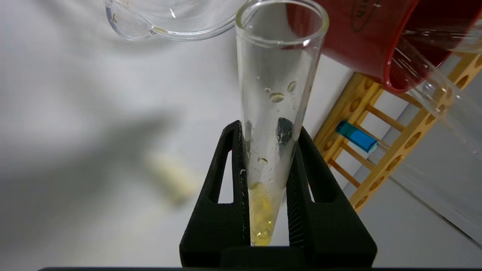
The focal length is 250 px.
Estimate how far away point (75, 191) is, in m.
0.17
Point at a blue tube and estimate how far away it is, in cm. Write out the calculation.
Location: (347, 130)
Edge pixels: (339, 124), (375, 148)
Size in the image = sqrt((375 - 339)**2 + (148 - 124)**2) = 43 px
Real size ~ 4.9 cm
Depth = focal length * real size / size in the image = 250 * 4.9 / 43 = 28.5 cm
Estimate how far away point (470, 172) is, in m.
0.36
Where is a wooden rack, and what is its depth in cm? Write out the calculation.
Location: (362, 92)
Edge pixels: (332, 108), (397, 165)
Size in the image = sqrt((397 - 332)**2 + (165 - 108)**2) = 86 px
Real size ~ 9.3 cm
Depth = focal length * real size / size in the image = 250 * 9.3 / 86 = 27.0 cm
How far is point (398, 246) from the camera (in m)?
0.43
